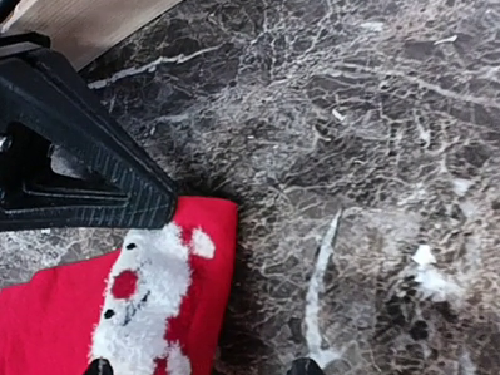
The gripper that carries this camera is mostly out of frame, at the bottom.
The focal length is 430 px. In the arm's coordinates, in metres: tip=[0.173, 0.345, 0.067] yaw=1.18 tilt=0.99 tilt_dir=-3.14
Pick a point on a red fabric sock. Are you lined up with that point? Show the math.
Red fabric sock: pixel (142, 306)
Spot straight below the gripper: (300, 355)
Error right in the image ≈ -0.038 m
Error up in the image ≈ 0.016 m
Image right, in the arm's axes = (cos(yaw), sin(yaw)) = (cos(1.18), sin(1.18)) = (0.381, 0.925)
Image up, in the arm's axes = (-sin(yaw), cos(yaw)) = (-0.925, 0.381)
Move = error right · image right + error up · image up = -0.038 · (0.381, 0.925) + 0.016 · (-0.925, 0.381) = (-0.029, -0.029) m
Target = tip + move = (0.173, 0.345) + (-0.029, -0.029) = (0.144, 0.316) m
Length of the move = √((-0.029)² + (-0.029)²) = 0.041 m
Lined up (within 0.02 m)? 0.041 ≥ 0.02, so no
